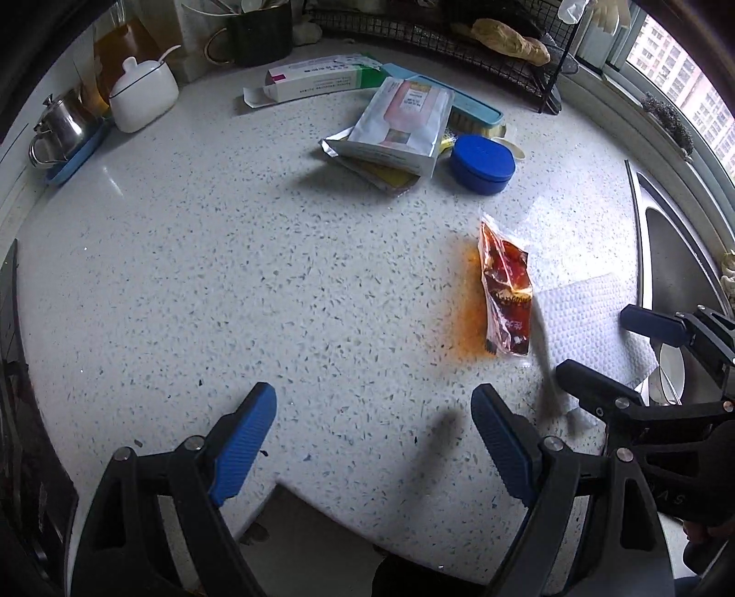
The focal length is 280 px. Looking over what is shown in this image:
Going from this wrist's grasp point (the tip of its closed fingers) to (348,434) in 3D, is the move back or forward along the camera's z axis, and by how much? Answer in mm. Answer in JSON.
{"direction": "back", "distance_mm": 25}

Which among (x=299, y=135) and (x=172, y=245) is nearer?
(x=172, y=245)

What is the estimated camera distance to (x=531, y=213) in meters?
0.155

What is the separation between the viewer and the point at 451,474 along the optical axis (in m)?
0.101

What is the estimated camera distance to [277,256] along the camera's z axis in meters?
0.133

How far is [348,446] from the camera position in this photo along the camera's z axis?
0.104 metres

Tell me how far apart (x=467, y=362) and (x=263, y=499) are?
0.361 ft

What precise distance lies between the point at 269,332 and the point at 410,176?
0.117 metres

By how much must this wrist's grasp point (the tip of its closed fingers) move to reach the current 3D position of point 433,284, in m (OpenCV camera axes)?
(0.031, -0.046, 0.001)

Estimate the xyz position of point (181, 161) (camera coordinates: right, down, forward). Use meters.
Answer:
(-0.148, -0.114, 0.159)

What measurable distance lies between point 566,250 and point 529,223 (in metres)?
0.031

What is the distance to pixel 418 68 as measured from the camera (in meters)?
0.230

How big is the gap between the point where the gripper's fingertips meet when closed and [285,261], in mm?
71

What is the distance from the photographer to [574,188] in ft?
0.566

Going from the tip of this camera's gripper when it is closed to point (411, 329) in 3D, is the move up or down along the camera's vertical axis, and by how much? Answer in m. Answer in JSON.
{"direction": "up", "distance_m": 0.025}

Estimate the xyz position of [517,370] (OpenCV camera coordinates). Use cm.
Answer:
(7.1, 3.0, 11.8)

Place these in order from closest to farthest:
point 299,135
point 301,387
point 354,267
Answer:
1. point 301,387
2. point 354,267
3. point 299,135

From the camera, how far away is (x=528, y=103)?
227 mm

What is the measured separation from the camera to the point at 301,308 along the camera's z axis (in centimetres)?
12.4

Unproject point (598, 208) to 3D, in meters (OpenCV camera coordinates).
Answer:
(0.195, -0.084, 0.168)

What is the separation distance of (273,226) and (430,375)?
109 mm

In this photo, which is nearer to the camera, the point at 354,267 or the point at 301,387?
the point at 301,387

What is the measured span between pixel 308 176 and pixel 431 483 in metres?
0.175

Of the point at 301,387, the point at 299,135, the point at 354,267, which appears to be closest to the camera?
the point at 301,387

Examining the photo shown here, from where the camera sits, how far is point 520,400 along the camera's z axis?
0.113 metres

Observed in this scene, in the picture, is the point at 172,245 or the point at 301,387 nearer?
the point at 301,387

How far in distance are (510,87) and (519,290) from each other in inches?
11.94
